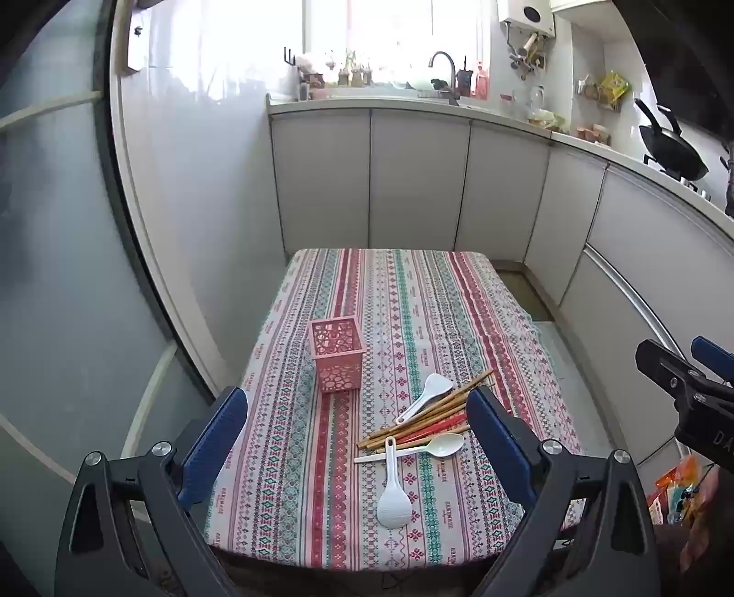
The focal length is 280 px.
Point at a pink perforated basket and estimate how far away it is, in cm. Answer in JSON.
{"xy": [337, 343], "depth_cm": 47.5}
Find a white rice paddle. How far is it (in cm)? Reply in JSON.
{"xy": [393, 506], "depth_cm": 30.0}
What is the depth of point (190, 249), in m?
0.559
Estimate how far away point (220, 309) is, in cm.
72.9
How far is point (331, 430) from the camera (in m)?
0.402
